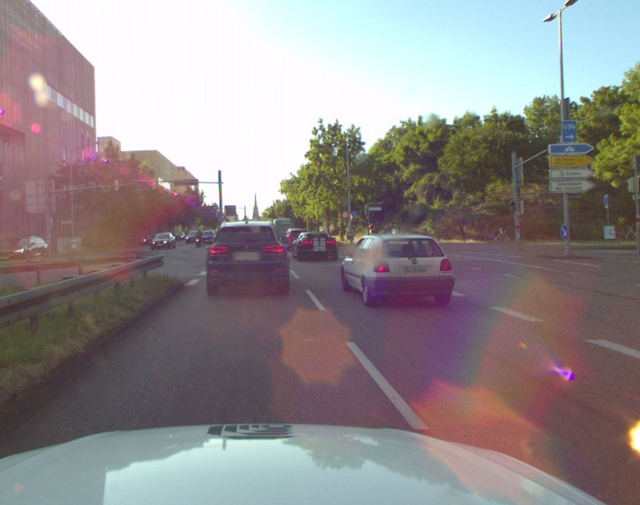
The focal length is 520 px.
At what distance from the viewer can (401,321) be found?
899cm

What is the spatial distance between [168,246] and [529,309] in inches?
1501

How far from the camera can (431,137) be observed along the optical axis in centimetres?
6439

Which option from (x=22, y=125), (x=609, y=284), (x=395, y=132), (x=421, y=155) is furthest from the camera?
(x=395, y=132)

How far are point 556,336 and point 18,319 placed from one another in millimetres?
6961

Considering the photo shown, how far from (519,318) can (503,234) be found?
34279mm

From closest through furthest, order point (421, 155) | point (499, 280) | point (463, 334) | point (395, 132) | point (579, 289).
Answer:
point (463, 334) → point (579, 289) → point (499, 280) → point (421, 155) → point (395, 132)

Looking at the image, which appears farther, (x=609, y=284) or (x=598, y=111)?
(x=598, y=111)

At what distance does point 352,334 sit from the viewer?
7.96m

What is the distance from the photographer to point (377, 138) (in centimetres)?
7970

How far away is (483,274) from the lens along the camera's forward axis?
16.7m

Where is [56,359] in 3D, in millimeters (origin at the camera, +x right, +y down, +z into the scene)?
(-2860, 1152, 5291)

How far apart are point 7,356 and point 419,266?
22.7 ft

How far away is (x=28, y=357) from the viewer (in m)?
5.13

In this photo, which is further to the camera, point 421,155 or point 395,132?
point 395,132

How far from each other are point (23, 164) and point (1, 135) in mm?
3636

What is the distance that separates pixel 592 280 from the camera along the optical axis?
1497 centimetres

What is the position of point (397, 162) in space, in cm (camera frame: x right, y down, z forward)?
(924, -1112, 6625)

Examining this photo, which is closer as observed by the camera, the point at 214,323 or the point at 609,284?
the point at 214,323

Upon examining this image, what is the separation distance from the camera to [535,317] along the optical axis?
9.37m

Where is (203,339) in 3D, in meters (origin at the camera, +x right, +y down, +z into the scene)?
(-1.72, 1.26, 7.44)

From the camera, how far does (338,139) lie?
5213 centimetres

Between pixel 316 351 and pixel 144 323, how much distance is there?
345 centimetres
